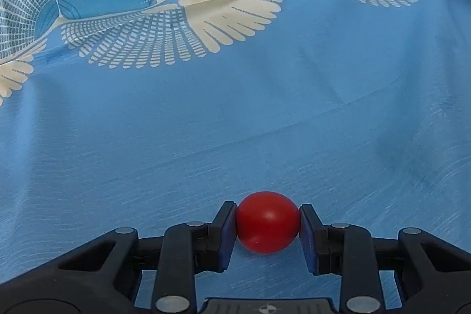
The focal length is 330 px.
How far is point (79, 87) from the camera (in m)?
0.255
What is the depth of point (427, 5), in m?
0.337
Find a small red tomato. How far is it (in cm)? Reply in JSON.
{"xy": [267, 227], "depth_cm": 12.1}
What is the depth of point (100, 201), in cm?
17.2
